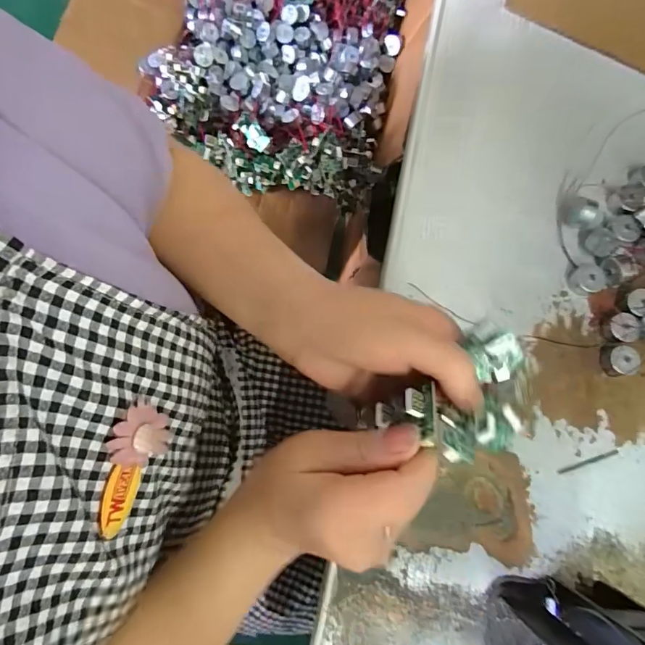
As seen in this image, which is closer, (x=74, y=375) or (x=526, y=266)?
(x=74, y=375)

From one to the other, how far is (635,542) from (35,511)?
0.396 meters

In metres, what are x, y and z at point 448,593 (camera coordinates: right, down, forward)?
(0.091, 0.196, 0.306)

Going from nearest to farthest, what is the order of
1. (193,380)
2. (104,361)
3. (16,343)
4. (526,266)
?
(16,343), (104,361), (193,380), (526,266)

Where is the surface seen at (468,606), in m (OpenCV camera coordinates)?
(0.105, 0.205, 0.306)

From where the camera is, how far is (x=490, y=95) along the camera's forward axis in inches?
15.06

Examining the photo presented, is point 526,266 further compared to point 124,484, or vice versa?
point 526,266

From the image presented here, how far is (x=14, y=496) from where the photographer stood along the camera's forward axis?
0.170 metres

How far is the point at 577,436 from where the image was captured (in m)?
0.332

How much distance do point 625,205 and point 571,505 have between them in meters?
0.248

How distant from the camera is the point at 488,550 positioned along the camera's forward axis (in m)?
0.314

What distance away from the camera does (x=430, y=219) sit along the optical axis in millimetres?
367

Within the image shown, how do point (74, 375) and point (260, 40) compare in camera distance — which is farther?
point (260, 40)

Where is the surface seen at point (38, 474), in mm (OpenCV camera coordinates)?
(-120, 64, 178)

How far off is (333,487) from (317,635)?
16.8cm

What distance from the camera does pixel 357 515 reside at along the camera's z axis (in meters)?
0.191

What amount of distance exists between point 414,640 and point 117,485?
23.4 centimetres

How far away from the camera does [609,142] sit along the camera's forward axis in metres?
0.373

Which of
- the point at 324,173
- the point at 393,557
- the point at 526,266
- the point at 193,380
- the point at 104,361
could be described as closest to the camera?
the point at 104,361

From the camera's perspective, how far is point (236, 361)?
0.438 m

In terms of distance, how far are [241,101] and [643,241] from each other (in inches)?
18.67

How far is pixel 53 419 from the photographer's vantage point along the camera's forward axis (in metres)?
0.193

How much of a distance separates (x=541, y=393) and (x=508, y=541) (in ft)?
0.376
